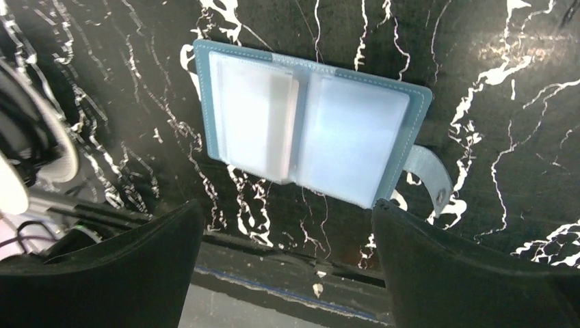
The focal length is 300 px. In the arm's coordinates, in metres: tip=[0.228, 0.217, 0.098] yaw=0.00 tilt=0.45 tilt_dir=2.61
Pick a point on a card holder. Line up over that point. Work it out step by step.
Card holder: at (312, 123)
Spot straight below the gripper: (328, 133)
Error right in the image: about -0.012 m
Error up in the image: about 0.005 m
Image right, in the arm's axes = (cos(yaw), sin(yaw)) = (cos(0.00), sin(0.00)) = (1.000, 0.000)
Image up, in the arm's axes = (-sin(yaw), cos(yaw)) = (0.000, 1.000)
Move = error right * image right + error up * image up = -0.012 * (1.000, 0.000) + 0.005 * (0.000, 1.000) = (-0.012, 0.005) m
New position = tip + move = (0.228, 0.217) + (-0.012, 0.005) = (0.216, 0.222) m
Length of the move = sqrt((-0.012)^2 + 0.005^2) = 0.013 m
Already lined up (within 0.02 m)? 0.013 < 0.02, so yes
